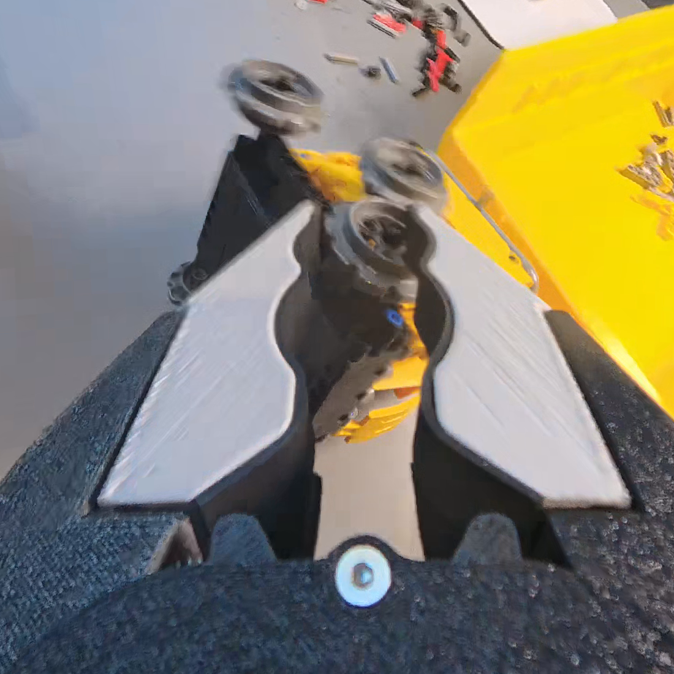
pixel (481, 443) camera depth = 72mm
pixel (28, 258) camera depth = 257mm
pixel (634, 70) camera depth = 323mm
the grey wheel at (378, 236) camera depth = 146mm
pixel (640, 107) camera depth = 392mm
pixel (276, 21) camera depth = 337mm
